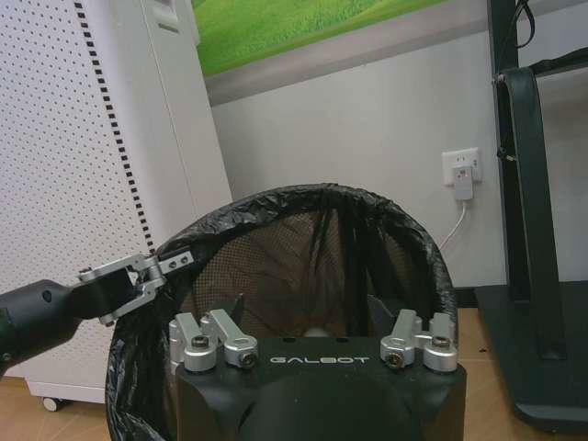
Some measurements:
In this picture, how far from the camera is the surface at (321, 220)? About 11.9 inches.
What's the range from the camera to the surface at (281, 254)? About 12.9 inches.
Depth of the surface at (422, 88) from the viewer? About 34.7 inches.
